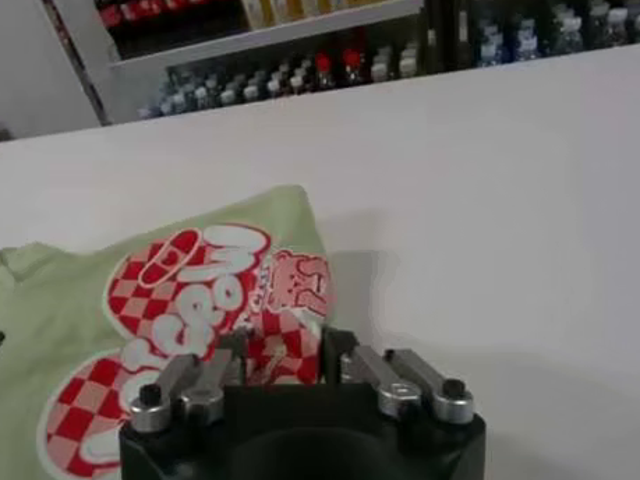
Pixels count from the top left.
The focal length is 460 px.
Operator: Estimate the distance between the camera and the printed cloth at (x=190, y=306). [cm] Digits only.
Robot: 23.7
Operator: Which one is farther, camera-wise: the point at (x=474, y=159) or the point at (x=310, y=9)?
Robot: point at (x=310, y=9)
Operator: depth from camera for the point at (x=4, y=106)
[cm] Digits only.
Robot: 234.4
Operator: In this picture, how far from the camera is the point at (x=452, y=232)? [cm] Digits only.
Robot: 28.4
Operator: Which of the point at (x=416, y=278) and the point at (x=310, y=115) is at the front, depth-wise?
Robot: point at (x=416, y=278)
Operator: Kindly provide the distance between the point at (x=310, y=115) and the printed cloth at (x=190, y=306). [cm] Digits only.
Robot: 28.1
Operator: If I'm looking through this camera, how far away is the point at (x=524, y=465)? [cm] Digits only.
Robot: 17.5
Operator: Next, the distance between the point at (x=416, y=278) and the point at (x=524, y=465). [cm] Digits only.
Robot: 10.8
